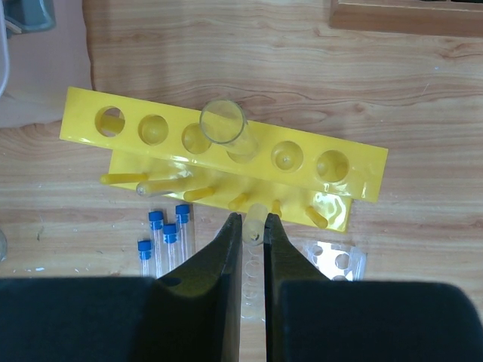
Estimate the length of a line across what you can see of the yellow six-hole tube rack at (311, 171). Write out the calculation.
Physical span ≈ 22.6 cm
Opposite edges: (61, 129), (378, 193)
Span in pixels = √((378 − 61)² + (193 − 129)²) = 323 px
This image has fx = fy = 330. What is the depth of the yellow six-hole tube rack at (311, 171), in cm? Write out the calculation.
Distance = focal length × physical span ÷ span in pixels = 330 × 22.6 ÷ 323 = 23.1 cm
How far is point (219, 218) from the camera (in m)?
0.316
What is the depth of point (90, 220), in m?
0.321
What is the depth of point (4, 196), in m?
0.323
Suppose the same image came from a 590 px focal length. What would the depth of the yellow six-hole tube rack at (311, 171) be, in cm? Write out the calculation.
Distance = focal length × physical span ÷ span in pixels = 590 × 22.6 ÷ 323 = 41.3 cm
